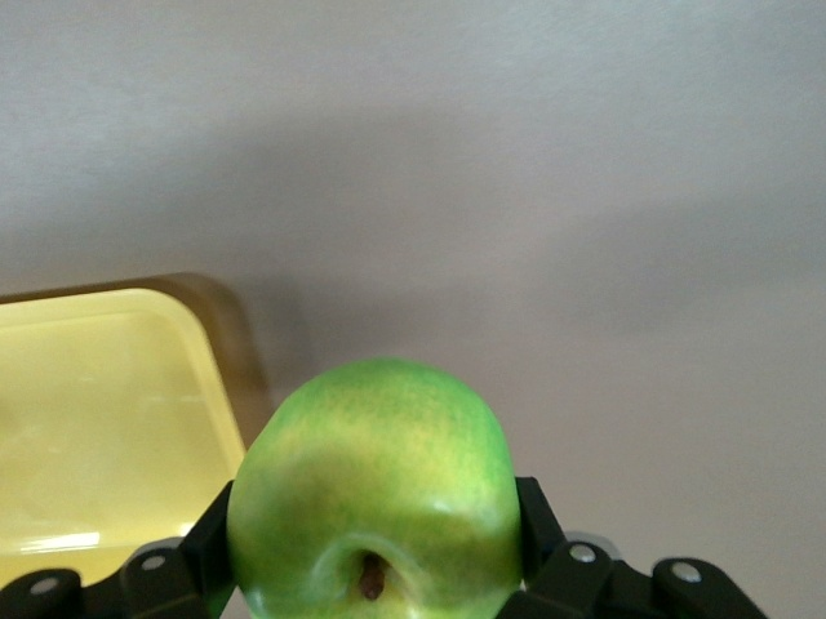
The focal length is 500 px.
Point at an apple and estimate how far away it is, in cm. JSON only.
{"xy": [374, 503], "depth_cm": 10.8}
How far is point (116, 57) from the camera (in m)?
0.273
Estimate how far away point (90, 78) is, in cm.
27.8
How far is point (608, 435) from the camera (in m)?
0.370
